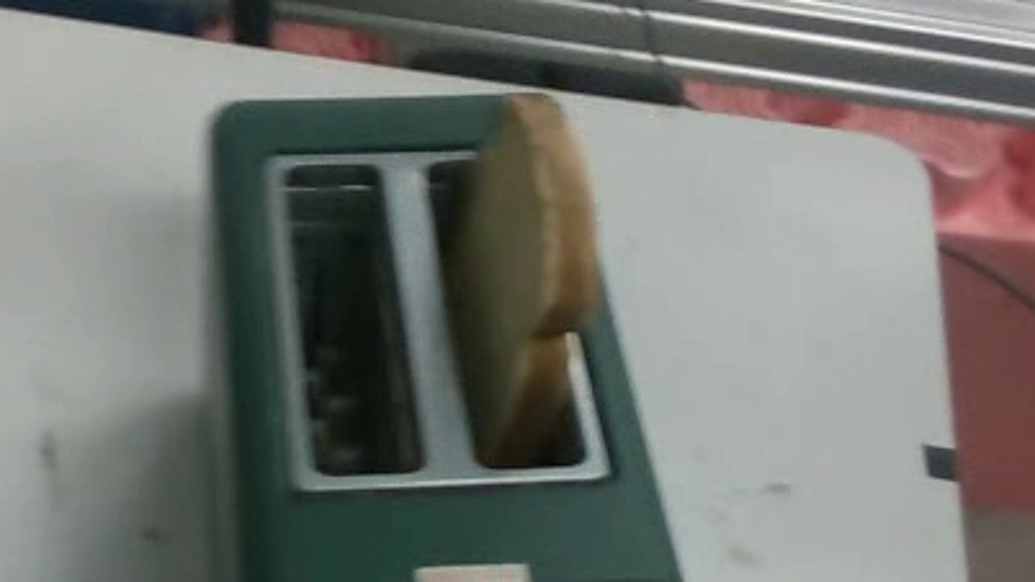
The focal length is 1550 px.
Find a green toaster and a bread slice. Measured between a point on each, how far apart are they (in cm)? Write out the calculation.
Green toaster: pixel (441, 534), depth: about 44.3 cm
Bread slice: pixel (516, 235), depth: about 45.7 cm
Difference in the image plane: about 9.1 cm
Depth difference = 45.7 - 44.3 = 1.4 cm
Distance = sqrt(difference in the image plane^2 + depth difference^2) = sqrt(9.1^2 + 1.4^2) = 9.2 cm
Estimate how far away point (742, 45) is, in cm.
84.7
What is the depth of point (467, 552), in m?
0.441
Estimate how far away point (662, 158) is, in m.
0.768
